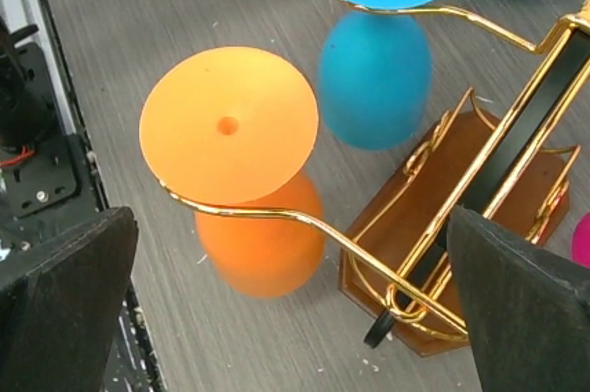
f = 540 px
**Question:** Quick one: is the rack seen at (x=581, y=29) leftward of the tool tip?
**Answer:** no

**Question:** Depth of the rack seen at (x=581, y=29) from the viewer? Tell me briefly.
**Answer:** It's roughly 21.8 cm from the lens.

